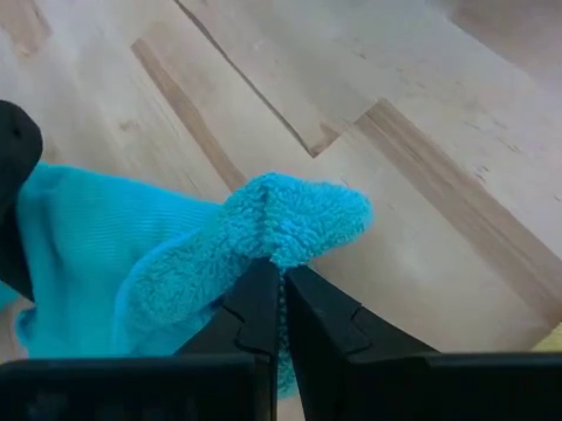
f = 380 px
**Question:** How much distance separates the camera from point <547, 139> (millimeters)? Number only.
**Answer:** 158

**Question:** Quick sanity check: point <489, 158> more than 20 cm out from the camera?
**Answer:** no

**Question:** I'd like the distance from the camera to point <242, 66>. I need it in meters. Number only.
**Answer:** 0.218

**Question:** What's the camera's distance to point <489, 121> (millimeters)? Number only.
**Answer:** 167

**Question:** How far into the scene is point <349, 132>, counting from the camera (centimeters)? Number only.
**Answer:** 18.8

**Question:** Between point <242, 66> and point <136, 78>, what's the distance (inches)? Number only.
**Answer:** 3.2

